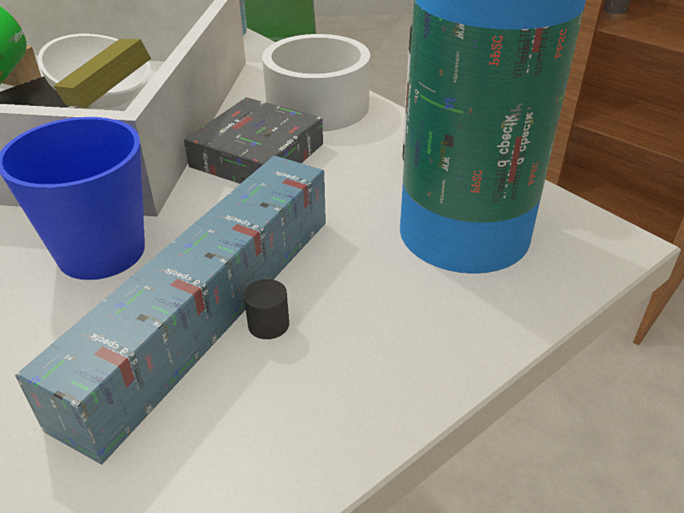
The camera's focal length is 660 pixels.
<question>how far the cup located at x=86, y=209 from the spot at x=415, y=173</question>
<answer>190 mm</answer>
<question>For my depth test, please say which of the cup located at x=86, y=209 and the block located at x=103, y=73 is the farther object.</question>
<answer>the block</answer>
<question>Depth check: is the spot at x=486, y=261 in front of the box located at x=171, y=310 from the camera's point of view? Return a boolean.</question>
<answer>false</answer>
<question>What's the length of the vector from the block located at x=103, y=73 to the box located at x=171, y=310?</question>
<answer>266 mm</answer>
